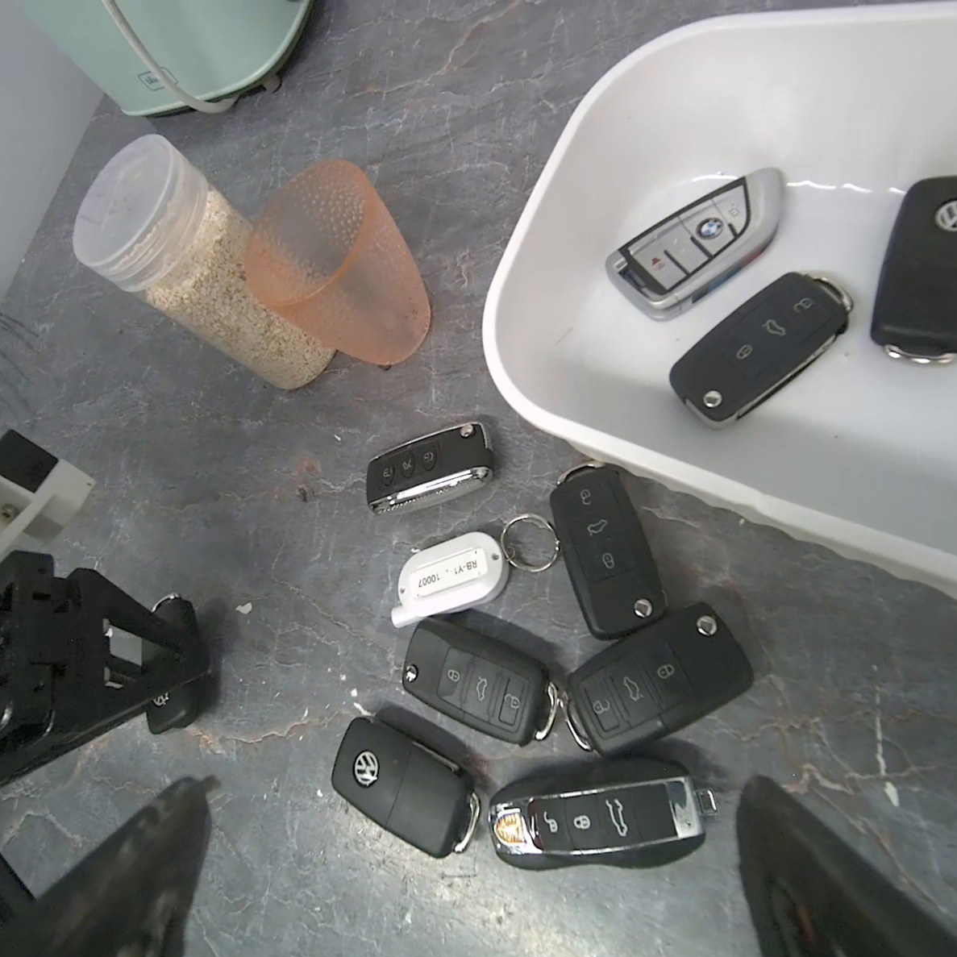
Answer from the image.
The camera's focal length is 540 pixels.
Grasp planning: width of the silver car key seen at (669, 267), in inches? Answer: 1.5 in
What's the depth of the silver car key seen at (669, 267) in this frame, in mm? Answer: 239 mm
